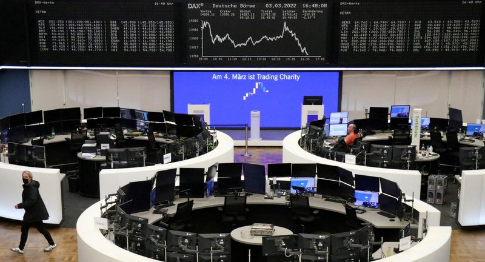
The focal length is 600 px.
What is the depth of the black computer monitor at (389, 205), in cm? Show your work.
Opposite edges: (378, 200), (399, 207)
Real span ≈ 31.6 cm
Apparent span = √((399 − 378)² + (207 − 200)²) = 22 px
Distance from the camera = focal length × real span / apparent span = 600 × 31.6 / 22 = 861.8 cm
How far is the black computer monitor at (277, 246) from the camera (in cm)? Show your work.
Opposite edges: (262, 247), (296, 245)
Real span ≈ 40.1 cm
Apparent span = √((296 − 262)² + (247 − 245)²) = 34 px
Distance from the camera = focal length × real span / apparent span = 600 × 40.1 / 34 = 707.6 cm
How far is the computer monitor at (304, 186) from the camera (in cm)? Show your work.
Opposite edges: (290, 184), (315, 185)
Real span ≈ 39.3 cm
Apparent span = √((315 − 290)² + (185 − 184)²) = 25 px
Distance from the camera = focal length × real span / apparent span = 600 × 39.3 / 25 = 943.2 cm
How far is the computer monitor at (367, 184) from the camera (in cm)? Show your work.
Opposite edges: (354, 181), (379, 184)
Real span ≈ 37.5 cm
Apparent span = √((379 − 354)² + (184 − 181)²) = 25 px
Distance from the camera = focal length × real span / apparent span = 600 × 37.5 / 25 = 900.0 cm
